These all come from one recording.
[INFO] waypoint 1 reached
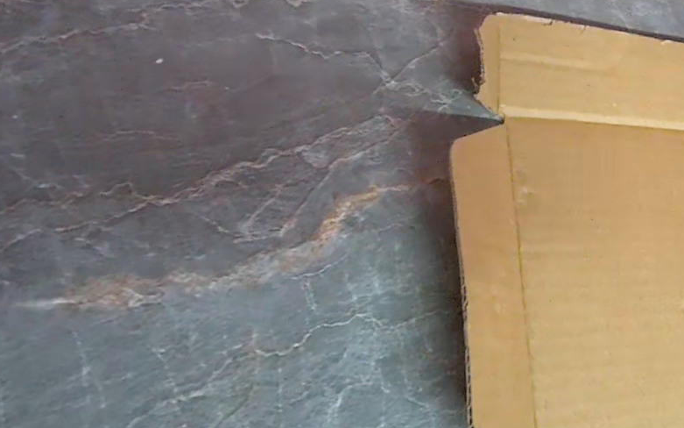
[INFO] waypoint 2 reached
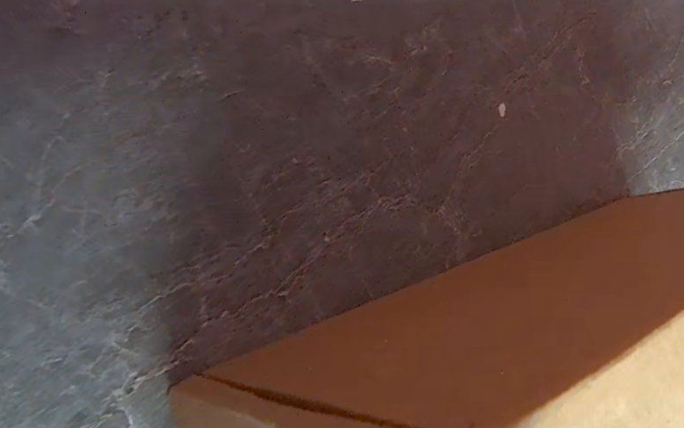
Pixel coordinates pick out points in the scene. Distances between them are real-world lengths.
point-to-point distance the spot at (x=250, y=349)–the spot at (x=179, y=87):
97 mm
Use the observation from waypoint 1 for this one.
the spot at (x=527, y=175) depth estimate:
271 mm
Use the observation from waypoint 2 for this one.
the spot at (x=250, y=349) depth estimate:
255 mm
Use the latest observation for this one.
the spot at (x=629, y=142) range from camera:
374 mm
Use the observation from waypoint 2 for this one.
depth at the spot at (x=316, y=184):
272 mm
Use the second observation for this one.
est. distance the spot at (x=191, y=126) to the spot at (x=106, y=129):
27 mm
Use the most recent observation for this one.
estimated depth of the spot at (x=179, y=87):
251 mm
